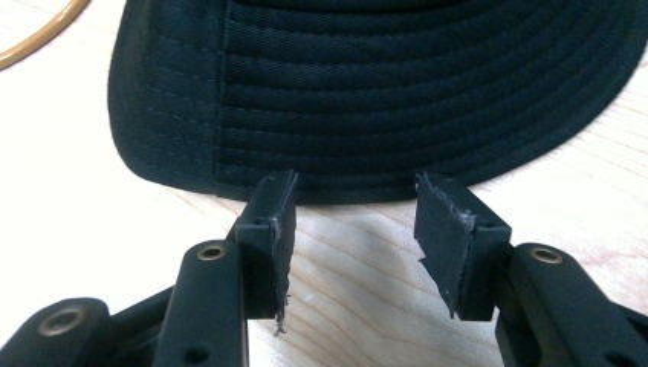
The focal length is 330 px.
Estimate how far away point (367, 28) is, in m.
0.104
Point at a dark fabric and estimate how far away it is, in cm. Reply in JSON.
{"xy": [358, 95], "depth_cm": 11.2}
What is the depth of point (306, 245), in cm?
12.2
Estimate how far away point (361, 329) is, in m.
0.110
